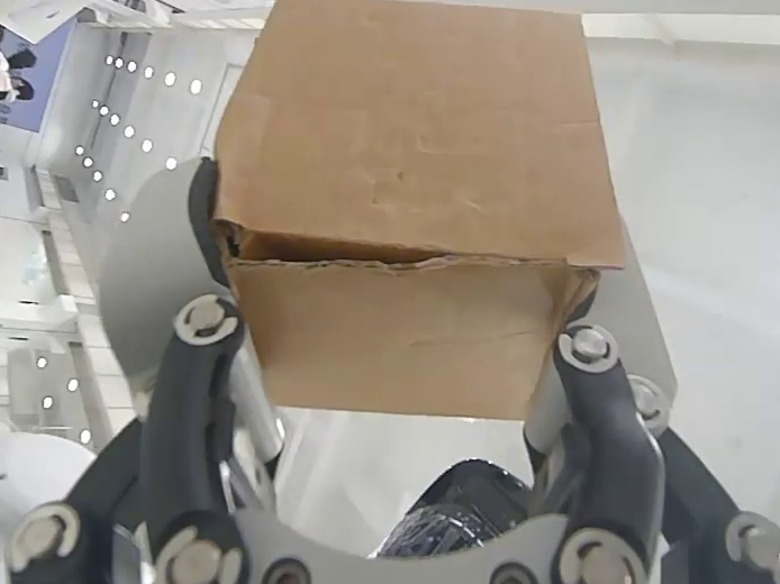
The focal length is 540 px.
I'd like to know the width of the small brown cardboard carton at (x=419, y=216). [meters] 0.071 metres
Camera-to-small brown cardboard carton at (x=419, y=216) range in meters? 0.093 metres
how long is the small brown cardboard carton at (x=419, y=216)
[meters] 0.099 metres
